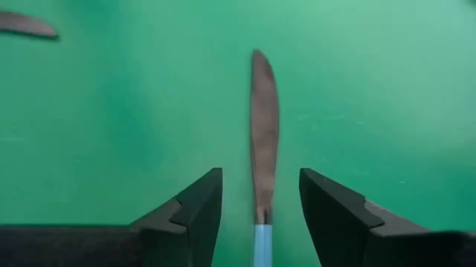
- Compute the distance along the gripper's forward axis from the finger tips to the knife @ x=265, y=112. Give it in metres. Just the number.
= 0.069
